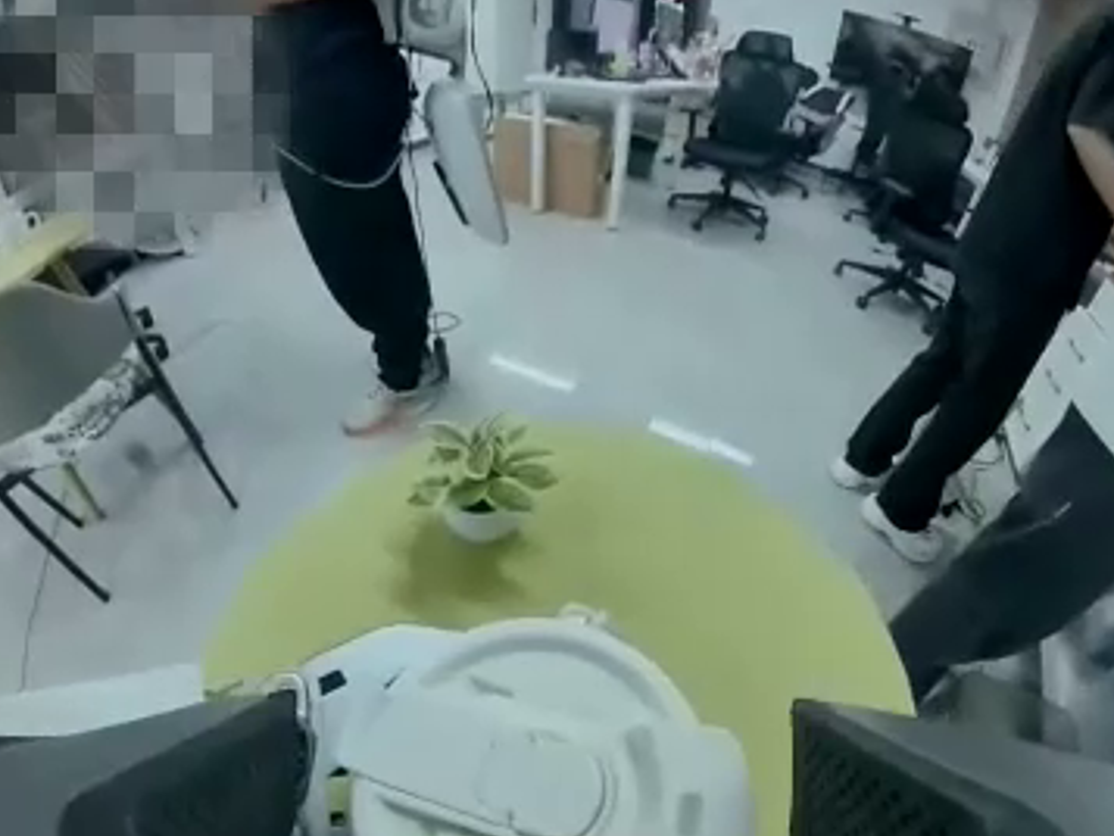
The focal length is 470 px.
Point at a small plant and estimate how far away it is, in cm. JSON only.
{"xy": [485, 469], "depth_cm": 28.6}
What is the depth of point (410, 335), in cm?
124.0
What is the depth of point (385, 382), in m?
1.375
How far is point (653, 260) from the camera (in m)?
2.167
